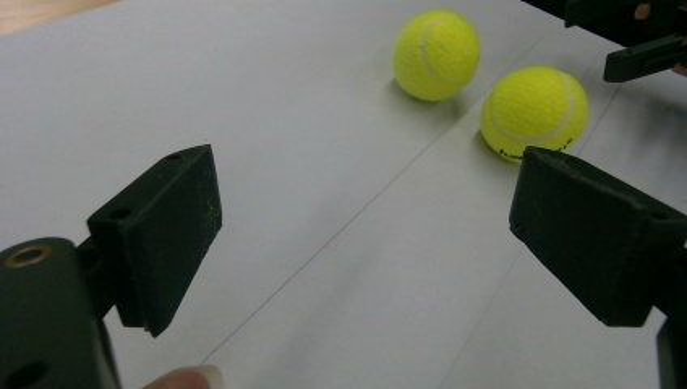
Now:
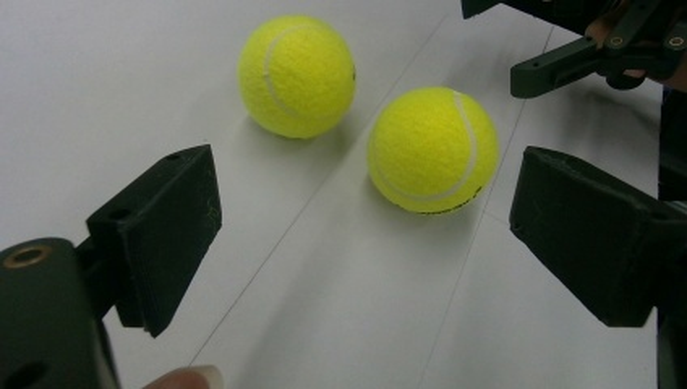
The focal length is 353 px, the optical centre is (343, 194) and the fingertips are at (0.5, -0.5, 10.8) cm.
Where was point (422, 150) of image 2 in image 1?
[532, 102]
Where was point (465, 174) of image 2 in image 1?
[562, 123]
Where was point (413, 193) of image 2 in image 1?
[519, 136]
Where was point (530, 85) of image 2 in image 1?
[621, 70]
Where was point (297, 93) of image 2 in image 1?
[442, 59]
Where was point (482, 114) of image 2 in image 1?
[579, 86]
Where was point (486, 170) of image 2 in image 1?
[578, 126]
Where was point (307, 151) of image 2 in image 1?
[429, 112]
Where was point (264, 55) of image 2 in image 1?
[423, 32]
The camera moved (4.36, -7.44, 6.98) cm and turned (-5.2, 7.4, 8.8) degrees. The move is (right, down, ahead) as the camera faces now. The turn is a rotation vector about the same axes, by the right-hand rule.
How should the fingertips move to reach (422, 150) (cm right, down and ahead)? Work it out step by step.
Same point in image 1: (532, 102)
Lens distortion: small
Corrected for the turn = (532, 102) rotated by (5.2, -7.4, -8.8) degrees = (464, 49)
Parallax in y = 49 - 150 = -101 px
Pixels from centre = 49 - 194 = -145 px
Depth = (focal length * move down - pixels from centre * move ahead) / parallax = (353 * (-7.44) - (-145) * 6.98) / (-101) = (-2626.32 - (-1012.1)) / (-101) = -1614.22 / (-101) = 16.0 cm
Right of the camera = (x - centre x) * depth / focal length = (422 - 343) * 16.0 / 353 = 3.6 cm
Down from the camera = (y - centre y) * depth / focal length = (150 - 194) * 16.0 / 353 = -2.0 cm
Offset = (right, down, depth) - fingertips = (3.6, -2.0, 16.0) - (0.5, -0.5, 10.8) = (3.1, -1.5, 5.2) cm
Between the fingers? no
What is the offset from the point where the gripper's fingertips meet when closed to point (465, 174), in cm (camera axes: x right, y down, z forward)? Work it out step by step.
Same point in image 1: (562, 123)
Lens distortion: small
Corrected for the turn = (562, 123) rotated by (5.2, -7.4, -8.8) degrees = (493, 67)
Parallax in y = 67 - 174 = -107 px
Pixels from centre = 67 - 194 = -127 px
Depth = (focal length * move down - pixels from centre * move ahead) / parallax = (353 * (-7.44) - (-127) * 6.98) / (-107) = (-2626.32 - (-886.46)) / (-107) = -1739.86 / (-107) = 16.3 cm
Right of the camera = (x - centre x) * depth / focal length = (465 - 343) * 16.3 / 353 = 5.6 cm
Down from the camera = (y - centre y) * depth / focal length = (174 - 194) * 16.3 / 353 = -0.9 cm
Offset = (right, down, depth) - fingertips = (5.6, -0.9, 16.3) - (0.5, -0.5, 10.8) = (5.1, -0.4, 5.5) cm
Between the fingers? no
